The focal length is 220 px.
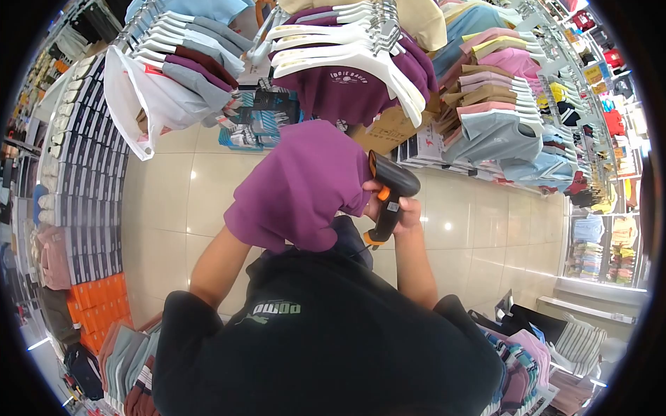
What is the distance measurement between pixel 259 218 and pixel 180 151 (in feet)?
4.31

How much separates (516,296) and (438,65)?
93.85 inches

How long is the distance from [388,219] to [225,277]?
0.31 meters

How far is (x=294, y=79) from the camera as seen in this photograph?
1.596 ft

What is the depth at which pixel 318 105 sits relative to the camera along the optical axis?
0.70m

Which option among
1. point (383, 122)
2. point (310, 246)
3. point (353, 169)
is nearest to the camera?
point (353, 169)

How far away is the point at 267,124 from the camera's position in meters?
0.96

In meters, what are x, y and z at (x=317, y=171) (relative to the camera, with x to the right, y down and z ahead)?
(-0.019, -0.045, 0.264)

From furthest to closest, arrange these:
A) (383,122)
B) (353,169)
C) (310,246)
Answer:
(383,122)
(310,246)
(353,169)

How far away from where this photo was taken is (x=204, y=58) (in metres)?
0.38

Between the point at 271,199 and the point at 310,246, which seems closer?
the point at 271,199

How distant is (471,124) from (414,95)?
270mm

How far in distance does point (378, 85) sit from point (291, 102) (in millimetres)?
563

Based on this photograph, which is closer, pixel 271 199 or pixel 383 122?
pixel 271 199

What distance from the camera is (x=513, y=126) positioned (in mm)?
491

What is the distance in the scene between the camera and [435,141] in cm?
111.5

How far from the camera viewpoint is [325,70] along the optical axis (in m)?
0.51

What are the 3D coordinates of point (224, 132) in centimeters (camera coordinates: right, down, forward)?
(-58.6, -41.1, 101.3)

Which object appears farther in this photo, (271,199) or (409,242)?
(409,242)

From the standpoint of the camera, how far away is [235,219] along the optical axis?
1.047ft

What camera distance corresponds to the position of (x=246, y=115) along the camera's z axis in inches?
40.76

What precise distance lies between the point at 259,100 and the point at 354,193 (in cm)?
92.3

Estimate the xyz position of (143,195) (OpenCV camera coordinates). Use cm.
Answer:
(-138.7, -9.2, 111.5)
